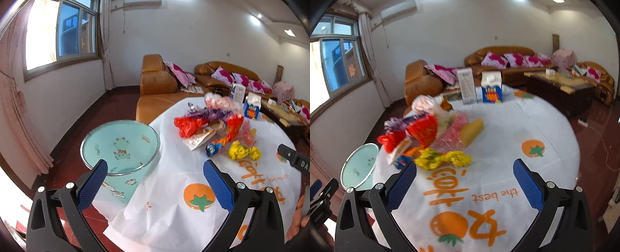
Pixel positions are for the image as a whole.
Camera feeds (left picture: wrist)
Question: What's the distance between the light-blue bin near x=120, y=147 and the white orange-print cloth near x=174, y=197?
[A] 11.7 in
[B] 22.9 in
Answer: [A]

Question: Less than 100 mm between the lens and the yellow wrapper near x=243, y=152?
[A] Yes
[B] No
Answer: [B]

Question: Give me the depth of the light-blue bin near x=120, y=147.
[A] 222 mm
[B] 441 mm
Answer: [B]

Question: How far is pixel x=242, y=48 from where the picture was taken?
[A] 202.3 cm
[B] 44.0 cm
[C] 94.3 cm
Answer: [A]

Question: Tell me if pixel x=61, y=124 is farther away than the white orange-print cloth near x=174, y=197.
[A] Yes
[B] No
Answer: [A]

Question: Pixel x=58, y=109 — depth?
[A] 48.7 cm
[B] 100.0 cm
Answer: [B]

